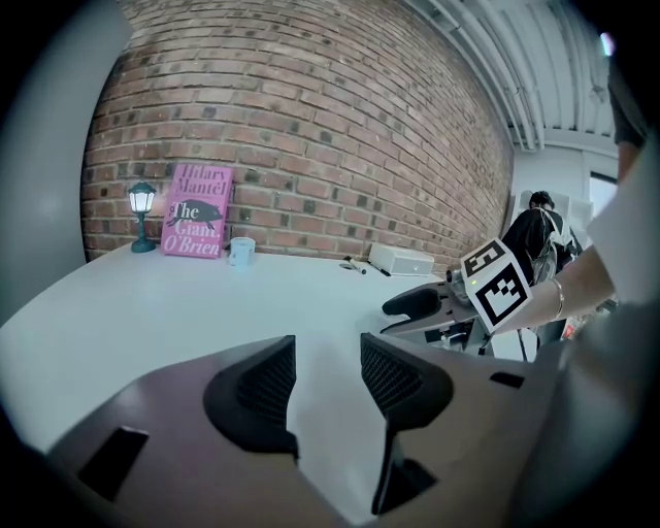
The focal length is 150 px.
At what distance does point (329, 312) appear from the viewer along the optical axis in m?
0.26

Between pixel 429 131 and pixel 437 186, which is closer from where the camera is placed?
pixel 429 131

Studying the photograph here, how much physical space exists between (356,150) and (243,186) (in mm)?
384

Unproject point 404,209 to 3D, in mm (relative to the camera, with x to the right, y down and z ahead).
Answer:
(340, -230, 631)

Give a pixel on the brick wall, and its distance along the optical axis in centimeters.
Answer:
[308, 124], 38.2 centimeters

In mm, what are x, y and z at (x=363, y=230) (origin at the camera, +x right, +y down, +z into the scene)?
(137, -120, 587)

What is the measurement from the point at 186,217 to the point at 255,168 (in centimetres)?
22.7

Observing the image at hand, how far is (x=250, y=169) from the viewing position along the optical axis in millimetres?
377

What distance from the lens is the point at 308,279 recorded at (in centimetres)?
35.9

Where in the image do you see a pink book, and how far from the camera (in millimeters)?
[196, 209], 307 millimeters

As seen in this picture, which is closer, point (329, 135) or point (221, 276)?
point (221, 276)

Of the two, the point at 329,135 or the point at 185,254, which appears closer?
the point at 185,254

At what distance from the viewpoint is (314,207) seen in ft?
1.60

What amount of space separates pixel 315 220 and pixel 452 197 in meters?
0.85

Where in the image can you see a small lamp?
(141, 215)

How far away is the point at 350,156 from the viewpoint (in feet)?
1.52

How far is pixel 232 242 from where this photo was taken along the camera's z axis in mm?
387

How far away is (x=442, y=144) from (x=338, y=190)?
0.68 m

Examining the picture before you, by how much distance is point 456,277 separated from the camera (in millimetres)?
173

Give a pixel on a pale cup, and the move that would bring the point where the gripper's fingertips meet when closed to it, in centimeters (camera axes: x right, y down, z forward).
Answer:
(240, 252), offset (-22.4, -7.7, 24.6)

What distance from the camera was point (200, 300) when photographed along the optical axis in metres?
0.20
